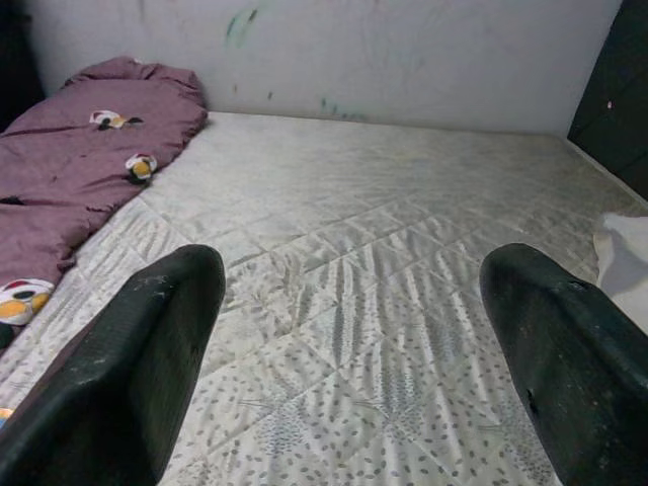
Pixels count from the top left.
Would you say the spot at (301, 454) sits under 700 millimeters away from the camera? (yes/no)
yes

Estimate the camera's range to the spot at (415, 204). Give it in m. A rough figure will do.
approx. 0.95 meters

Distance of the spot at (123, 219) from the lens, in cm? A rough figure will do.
approx. 83 centimeters

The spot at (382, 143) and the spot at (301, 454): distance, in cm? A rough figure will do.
approx. 98 centimeters

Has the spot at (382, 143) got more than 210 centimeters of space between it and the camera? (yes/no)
no

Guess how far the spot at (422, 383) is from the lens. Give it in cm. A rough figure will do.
approx. 55 centimeters

